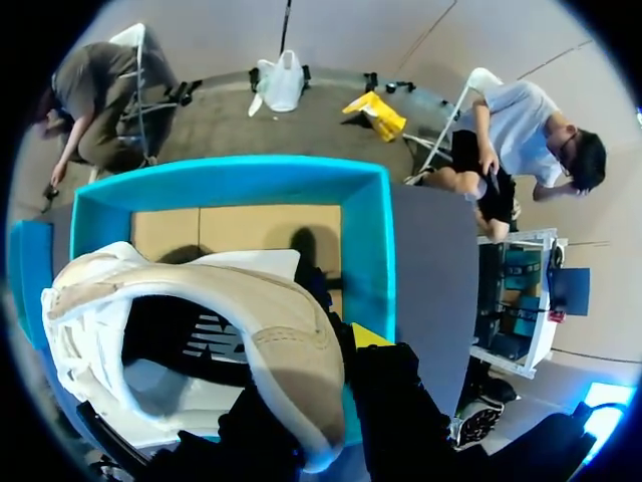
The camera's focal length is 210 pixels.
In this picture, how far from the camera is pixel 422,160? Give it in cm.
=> ~131.1 cm.
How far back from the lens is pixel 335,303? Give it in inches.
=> ~12.0 in.
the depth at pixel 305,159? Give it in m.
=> ~0.166 m.
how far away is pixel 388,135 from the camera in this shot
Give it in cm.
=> ~117.9 cm.
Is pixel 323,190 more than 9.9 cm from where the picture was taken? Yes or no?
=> Yes.
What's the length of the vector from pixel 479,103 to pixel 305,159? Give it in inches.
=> ~36.7 in.
